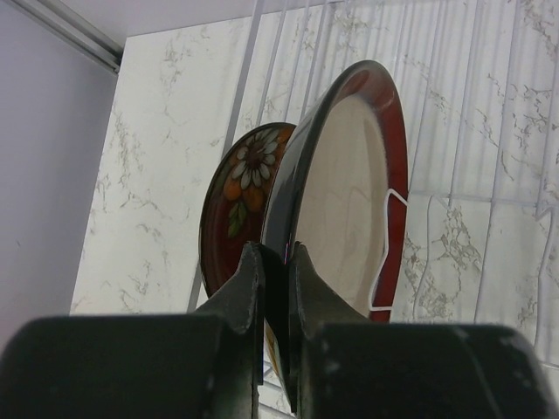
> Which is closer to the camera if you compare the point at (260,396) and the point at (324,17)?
point at (260,396)
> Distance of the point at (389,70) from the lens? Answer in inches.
13.2
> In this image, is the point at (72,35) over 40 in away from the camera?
no
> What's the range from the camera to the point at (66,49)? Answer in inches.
18.1
